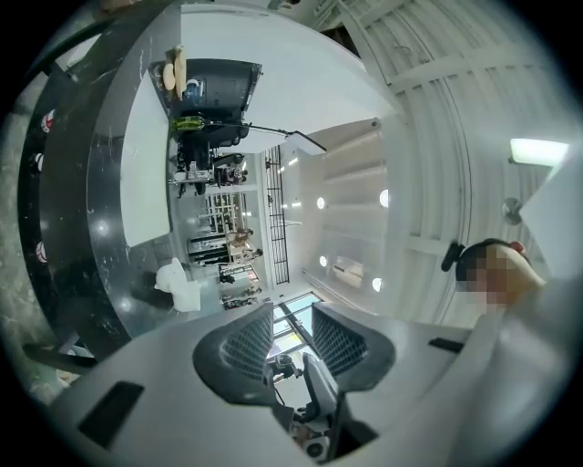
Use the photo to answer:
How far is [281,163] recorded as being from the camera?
231.48 inches

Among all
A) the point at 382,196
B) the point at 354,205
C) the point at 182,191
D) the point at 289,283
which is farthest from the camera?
the point at 289,283

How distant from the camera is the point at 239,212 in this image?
18.314 ft

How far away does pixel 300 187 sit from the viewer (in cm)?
612.1

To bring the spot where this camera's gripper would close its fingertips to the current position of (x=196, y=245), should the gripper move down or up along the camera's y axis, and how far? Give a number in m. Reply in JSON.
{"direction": "down", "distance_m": 0.190}

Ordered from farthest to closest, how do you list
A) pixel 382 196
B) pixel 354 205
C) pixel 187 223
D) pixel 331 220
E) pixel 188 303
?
pixel 331 220
pixel 354 205
pixel 382 196
pixel 187 223
pixel 188 303

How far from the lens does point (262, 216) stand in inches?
232.68

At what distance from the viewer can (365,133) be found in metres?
3.991

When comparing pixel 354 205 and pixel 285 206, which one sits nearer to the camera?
pixel 354 205

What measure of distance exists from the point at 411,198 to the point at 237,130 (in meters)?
2.371

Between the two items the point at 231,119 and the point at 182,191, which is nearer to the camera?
the point at 231,119

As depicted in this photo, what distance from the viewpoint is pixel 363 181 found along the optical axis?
4.467m

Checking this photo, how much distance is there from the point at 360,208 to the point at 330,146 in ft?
9.824

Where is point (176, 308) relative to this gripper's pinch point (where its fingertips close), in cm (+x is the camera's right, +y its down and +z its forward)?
(-34.8, 16.2, 18.7)

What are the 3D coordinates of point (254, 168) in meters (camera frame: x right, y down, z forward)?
(-1.647, -2.772, 5.324)

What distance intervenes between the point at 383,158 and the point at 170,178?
5.285 metres

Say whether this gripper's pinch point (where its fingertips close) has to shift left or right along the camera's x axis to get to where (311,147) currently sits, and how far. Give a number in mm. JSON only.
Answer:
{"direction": "right", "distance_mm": 182}

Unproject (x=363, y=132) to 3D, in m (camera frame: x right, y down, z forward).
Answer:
(2.528, -3.729, 4.058)

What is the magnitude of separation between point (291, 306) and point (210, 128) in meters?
6.971

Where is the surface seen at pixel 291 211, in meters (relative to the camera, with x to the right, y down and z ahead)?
(-0.094, -1.108, 6.487)

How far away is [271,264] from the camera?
255.66 inches

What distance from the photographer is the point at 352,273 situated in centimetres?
531.7

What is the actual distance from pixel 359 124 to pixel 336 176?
2239 millimetres

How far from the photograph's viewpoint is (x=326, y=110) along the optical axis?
2.059 meters

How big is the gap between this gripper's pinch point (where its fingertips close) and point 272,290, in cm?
725.4

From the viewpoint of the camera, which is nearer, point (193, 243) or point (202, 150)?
point (202, 150)

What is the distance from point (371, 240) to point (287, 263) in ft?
13.619
